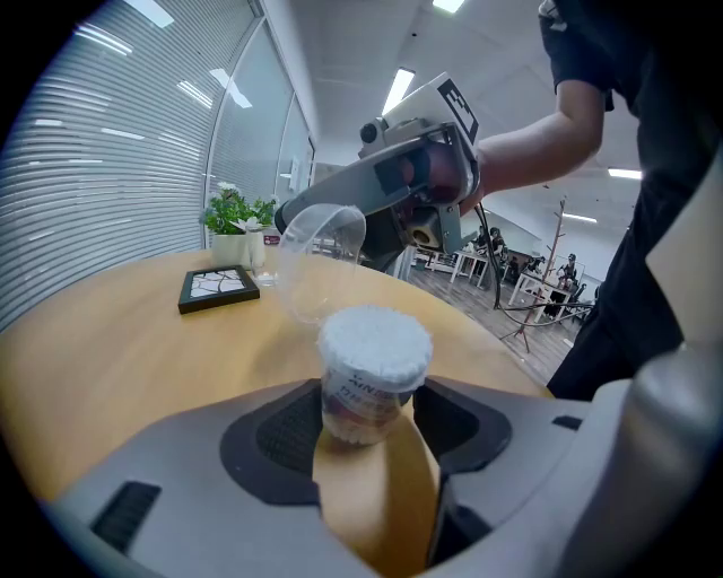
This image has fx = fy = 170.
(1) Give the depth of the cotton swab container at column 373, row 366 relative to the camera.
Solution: 66 mm
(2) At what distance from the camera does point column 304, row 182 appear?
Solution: 2814 mm
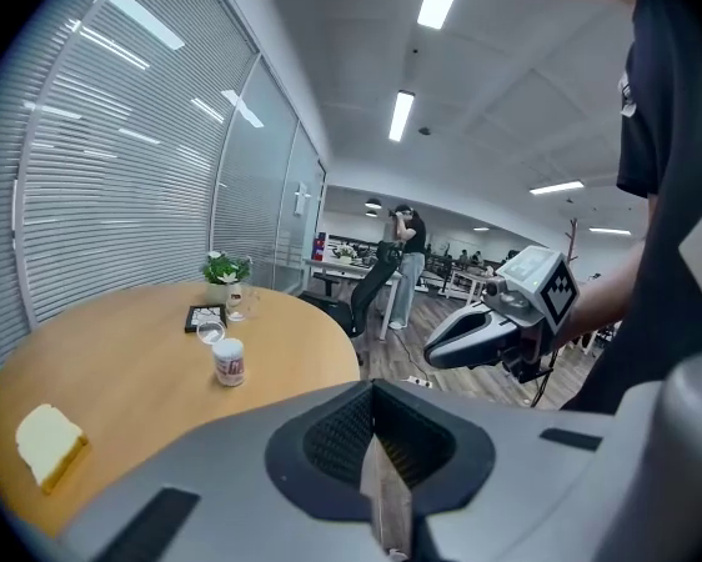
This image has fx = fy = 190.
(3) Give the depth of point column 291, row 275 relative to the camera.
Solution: 3047 mm
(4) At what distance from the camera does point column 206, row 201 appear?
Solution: 1060 mm
